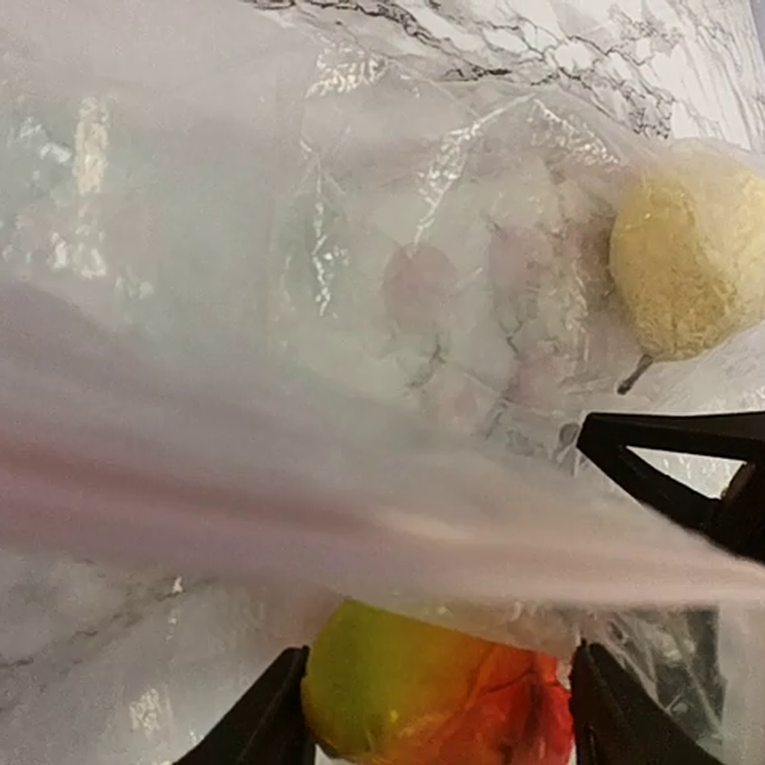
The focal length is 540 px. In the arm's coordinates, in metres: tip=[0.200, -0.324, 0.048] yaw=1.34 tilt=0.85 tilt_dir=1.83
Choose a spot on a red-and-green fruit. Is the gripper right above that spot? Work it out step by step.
Red-and-green fruit: pixel (429, 692)
Where the gripper would land: (444, 673)
Error right in the picture ≈ -0.009 m
Error up in the picture ≈ 0.003 m
Picture right, in the arm's axes = (cos(yaw), sin(yaw)) = (cos(1.34), sin(1.34)) = (0.229, 0.973)
Picture up, in the arm's axes = (-sin(yaw), cos(yaw)) = (-0.973, 0.229)
Move = error right · picture right + error up · picture up = -0.009 · (0.229, 0.973) + 0.003 · (-0.973, 0.229) = (-0.005, -0.008) m
Goal = tip + move = (0.200, -0.324) + (-0.005, -0.008) = (0.195, -0.332) m
Distance to move = √((-0.005)² + (-0.008)²) = 0.009 m
Lined up (within 0.02 m)? 0.009 < 0.02, so yes
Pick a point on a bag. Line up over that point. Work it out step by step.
Bag: pixel (397, 287)
Where the gripper would land: (444, 673)
Error right in the picture ≈ 0.025 m (as if seen from straight overhead; perspective puts the point's pixel left of the landing spot)
Error up in the picture ≈ 0.078 m
Picture right, in the arm's axes = (cos(yaw), sin(yaw)) = (cos(1.34), sin(1.34)) = (0.229, 0.973)
Picture up, in the arm's axes = (-sin(yaw), cos(yaw)) = (-0.973, 0.229)
Move = error right · picture right + error up · picture up = 0.025 · (0.229, 0.973) + 0.078 · (-0.973, 0.229) = (-0.070, 0.042) m
Goal = tip + move = (0.200, -0.324) + (-0.070, 0.042) = (0.130, -0.282) m
Distance to move = √((-0.070)² + 0.042²) = 0.082 m
Lined up already (within 0.02 m)? 0.082 ≥ 0.02, so no
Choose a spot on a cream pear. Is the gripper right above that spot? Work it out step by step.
Cream pear: pixel (700, 252)
Where the gripper would land: (444, 673)
Error right in the picture ≈ 0.126 m
Error up in the picture ≈ 0.096 m
Picture right, in the arm's axes = (cos(yaw), sin(yaw)) = (cos(1.34), sin(1.34)) = (0.229, 0.973)
Picture up, in the arm's axes = (-sin(yaw), cos(yaw)) = (-0.973, 0.229)
Move = error right · picture right + error up · picture up = 0.126 · (0.229, 0.973) + 0.096 · (-0.973, 0.229) = (-0.065, 0.145) m
Goal = tip + move = (0.200, -0.324) + (-0.065, 0.145) = (0.135, -0.179) m
Distance to move = √((-0.065)² + 0.145²) = 0.159 m
Lined up (within 0.02 m)? 0.159 ≥ 0.02, so no
